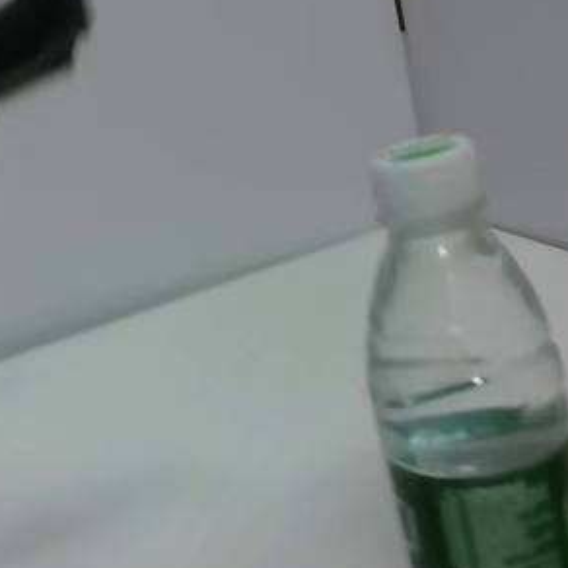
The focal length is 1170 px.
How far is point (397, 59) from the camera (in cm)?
84.8
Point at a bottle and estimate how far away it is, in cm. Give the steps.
Pixel: (463, 362)
Edges: (379, 435), (565, 395)
Size in pixels = sqrt((565 - 379)^2 + (435 - 395)^2) = 190 px
True size ≈ 5.8 cm
Depth = focal length * true size / size in pixels = 1170 * 5.8 / 190 = 35.7 cm
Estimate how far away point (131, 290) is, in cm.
83.9
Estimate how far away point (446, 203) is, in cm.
34.5
